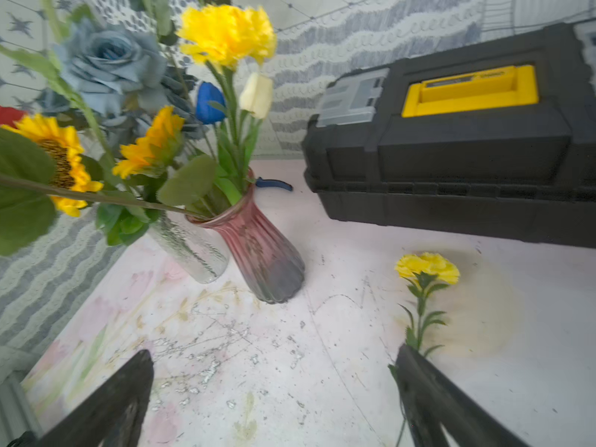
For the TCP to aim directly at the yellow carnation at pixel (231, 33), the required in-plane correction is 3 centimeters left and 12 centimeters up.
For the TCP to aim directly at the black toolbox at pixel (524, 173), the required in-plane correction is 27 centimeters right and 1 centimeter up.
